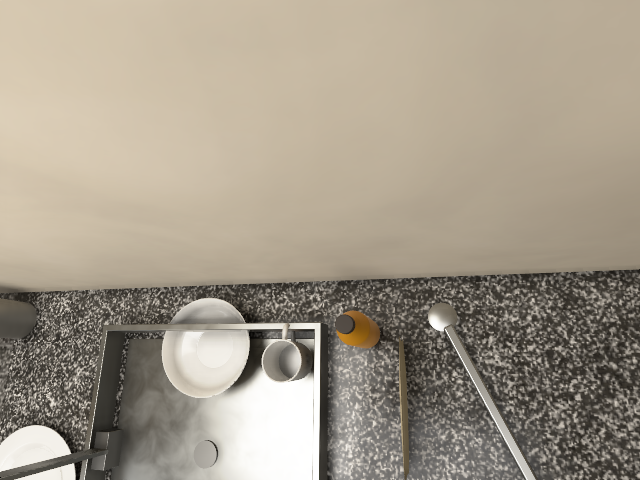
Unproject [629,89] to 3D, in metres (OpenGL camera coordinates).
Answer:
(0.212, 0.103, -0.284)

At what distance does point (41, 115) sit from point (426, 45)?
29.0cm

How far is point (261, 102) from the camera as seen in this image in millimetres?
303

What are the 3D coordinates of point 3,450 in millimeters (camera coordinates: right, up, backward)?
(-793, -527, -1042)

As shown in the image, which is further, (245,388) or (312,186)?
(245,388)

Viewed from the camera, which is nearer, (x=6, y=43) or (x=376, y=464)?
(x=6, y=43)

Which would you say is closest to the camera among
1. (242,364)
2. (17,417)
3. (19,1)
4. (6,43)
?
(19,1)

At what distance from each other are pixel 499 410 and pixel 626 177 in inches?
21.56

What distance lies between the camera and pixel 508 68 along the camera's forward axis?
0.265 m

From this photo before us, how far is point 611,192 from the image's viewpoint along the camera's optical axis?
1.489ft

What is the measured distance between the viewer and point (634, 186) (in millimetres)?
438

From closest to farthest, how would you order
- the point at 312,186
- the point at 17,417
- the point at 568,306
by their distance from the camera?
the point at 312,186 → the point at 568,306 → the point at 17,417

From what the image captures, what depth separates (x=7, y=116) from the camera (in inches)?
12.79

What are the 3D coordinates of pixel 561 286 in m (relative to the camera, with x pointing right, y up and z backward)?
(0.488, -0.094, -0.841)

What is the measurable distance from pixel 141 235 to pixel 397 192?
1.307ft

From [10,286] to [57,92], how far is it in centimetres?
104.2

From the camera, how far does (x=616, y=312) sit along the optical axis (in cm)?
80.4

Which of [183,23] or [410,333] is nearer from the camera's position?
[183,23]

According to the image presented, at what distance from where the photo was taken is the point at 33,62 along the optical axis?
0.265m

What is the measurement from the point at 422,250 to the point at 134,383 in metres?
0.780

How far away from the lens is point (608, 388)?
77.4 centimetres

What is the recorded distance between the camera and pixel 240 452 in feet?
2.983

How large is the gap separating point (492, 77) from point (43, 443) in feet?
4.090
